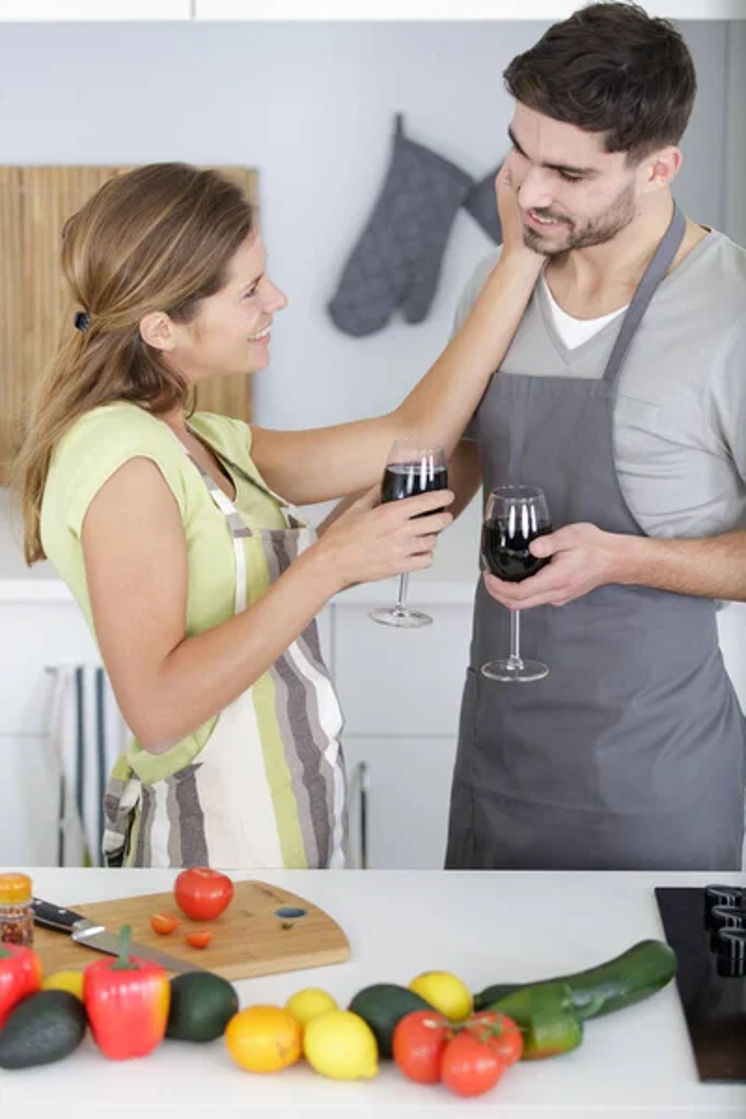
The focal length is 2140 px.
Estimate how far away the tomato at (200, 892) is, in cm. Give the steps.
Edges: (173, 895), (234, 895)
Actual size ≈ 6.9 cm
Size in pixels = 234 - 173 = 61 px
Distance = focal length × actual size / size in pixels = 2140 × 6.9 / 61 = 242.1 cm
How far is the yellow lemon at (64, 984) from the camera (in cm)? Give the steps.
Edges: (43, 985), (83, 985)
Actual size ≈ 4.2 cm
Size in pixels = 83 - 43 = 40 px
Distance = focal length × actual size / size in pixels = 2140 × 4.2 / 40 = 224.7 cm
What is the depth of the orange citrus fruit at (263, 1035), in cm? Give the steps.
Edges: (224, 1039), (302, 1039)
Actual size ≈ 7.8 cm
Size in pixels = 302 - 224 = 78 px
Distance = focal length × actual size / size in pixels = 2140 × 7.8 / 78 = 214.0 cm
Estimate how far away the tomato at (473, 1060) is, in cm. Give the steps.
Edges: (442, 1051), (496, 1086)
Actual size ≈ 6.2 cm
Size in pixels = √((496 - 442)² + (1086 - 1051)²) = 64 px
Distance = focal length × actual size / size in pixels = 2140 × 6.2 / 64 = 207.3 cm
